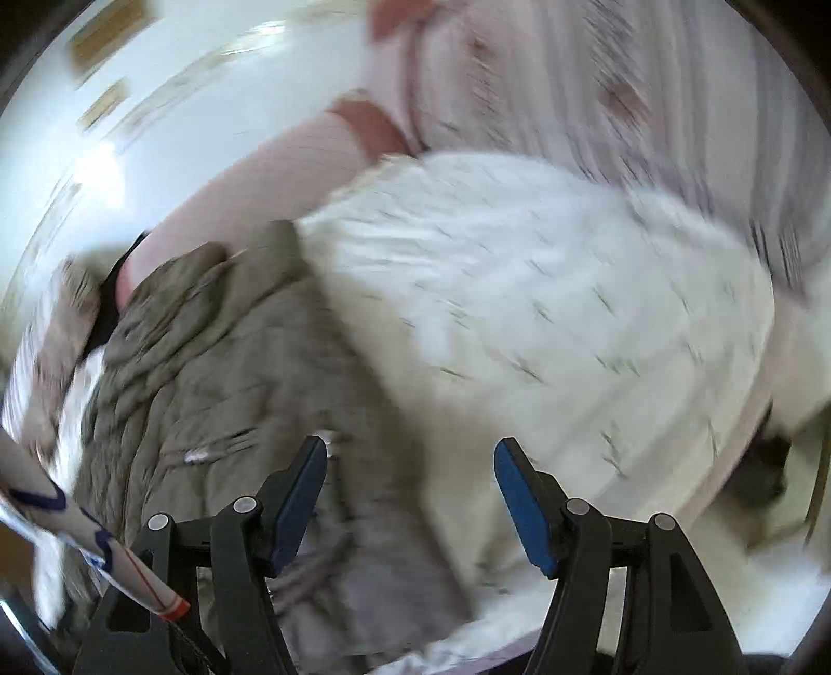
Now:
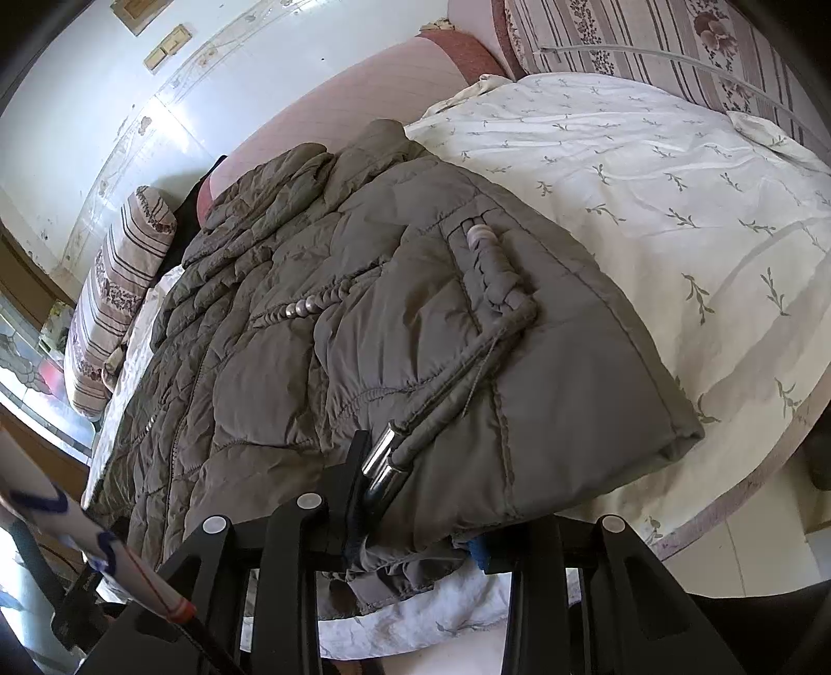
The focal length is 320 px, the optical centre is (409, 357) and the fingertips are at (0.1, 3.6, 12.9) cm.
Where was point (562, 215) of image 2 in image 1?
[408, 371]
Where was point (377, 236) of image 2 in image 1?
[251, 396]
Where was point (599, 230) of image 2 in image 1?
[434, 395]
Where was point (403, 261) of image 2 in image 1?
[269, 437]
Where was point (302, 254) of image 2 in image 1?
[198, 386]
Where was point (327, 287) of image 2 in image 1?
[215, 442]
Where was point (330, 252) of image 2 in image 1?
[220, 392]
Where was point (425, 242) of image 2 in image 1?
[284, 421]
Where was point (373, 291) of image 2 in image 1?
[245, 463]
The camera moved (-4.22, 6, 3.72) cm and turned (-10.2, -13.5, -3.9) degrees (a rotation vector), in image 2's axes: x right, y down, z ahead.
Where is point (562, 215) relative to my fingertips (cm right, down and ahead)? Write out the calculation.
Same point in image 1: (408, 371)
Lens distortion: too large to triangulate
Depth by eye ≈ 16.3 cm
Right of the camera ≈ 9.2 cm
Down from the camera ≈ -8.6 cm
From the fingertips = (right, down, depth) - fingertips = (9.2, -8.6, 16.3) - (0.1, 3.6, 12.9) = (9.1, -12.2, 3.4) cm
Between the fingers? no
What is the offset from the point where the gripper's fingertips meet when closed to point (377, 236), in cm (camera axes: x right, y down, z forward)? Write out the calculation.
Same point in image 1: (251, 396)
Lens distortion: too large to triangulate
Depth by eye ≈ 19.4 cm
Right of the camera ≈ -2.1 cm
Down from the camera ≈ -7.7 cm
From the fingertips = (right, down, depth) - fingertips = (-2.1, -7.7, 19.4) - (0.1, 3.6, 12.9) = (-2.2, -11.3, 6.5) cm
Between the fingers? no
